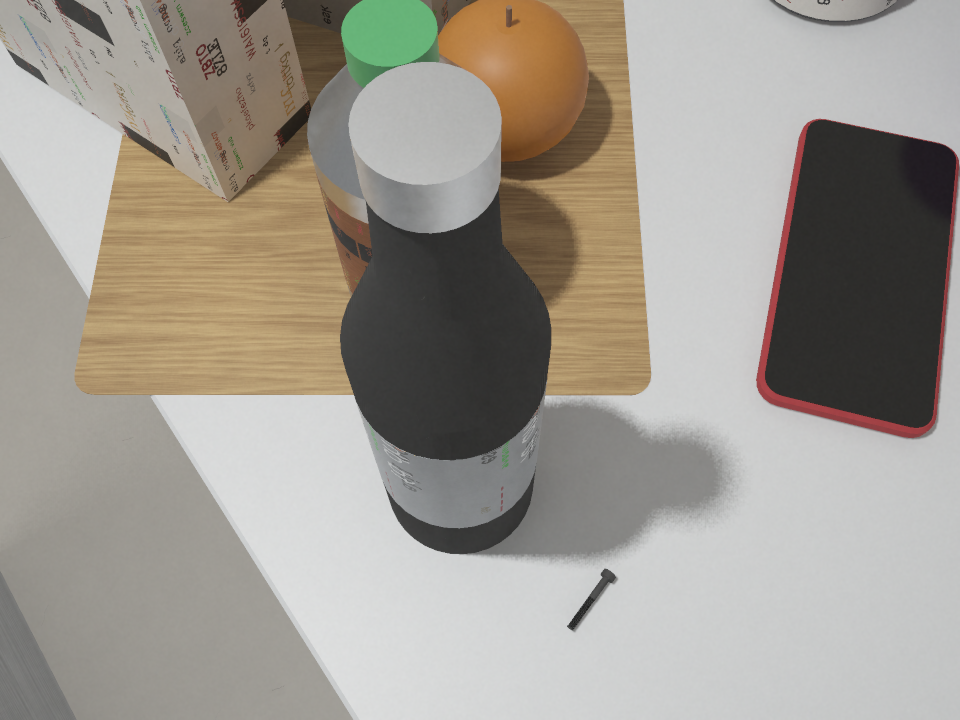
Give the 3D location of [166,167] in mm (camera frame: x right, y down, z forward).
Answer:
(-151, -93, 467)

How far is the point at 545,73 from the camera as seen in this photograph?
0.412m

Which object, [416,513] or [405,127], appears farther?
[416,513]

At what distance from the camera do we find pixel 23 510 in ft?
3.522

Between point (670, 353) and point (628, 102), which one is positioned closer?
point (670, 353)

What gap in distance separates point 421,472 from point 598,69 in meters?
0.276

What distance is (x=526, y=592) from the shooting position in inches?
14.95

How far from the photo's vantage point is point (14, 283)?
47.08 inches

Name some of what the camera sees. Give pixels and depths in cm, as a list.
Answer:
- bolt (592, 597): 37.4 cm

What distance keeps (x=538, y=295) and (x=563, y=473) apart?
5.76 inches

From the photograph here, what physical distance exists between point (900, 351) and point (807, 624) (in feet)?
0.409

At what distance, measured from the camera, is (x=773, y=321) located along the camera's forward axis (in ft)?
1.377

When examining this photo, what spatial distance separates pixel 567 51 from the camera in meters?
0.418

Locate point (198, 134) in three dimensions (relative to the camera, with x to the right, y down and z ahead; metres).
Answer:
(-0.120, -0.096, 0.411)

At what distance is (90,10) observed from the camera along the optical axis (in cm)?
37.8

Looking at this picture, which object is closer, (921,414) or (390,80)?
(390,80)

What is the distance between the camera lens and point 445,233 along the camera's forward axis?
7.90 inches

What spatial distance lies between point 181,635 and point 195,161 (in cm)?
71.2
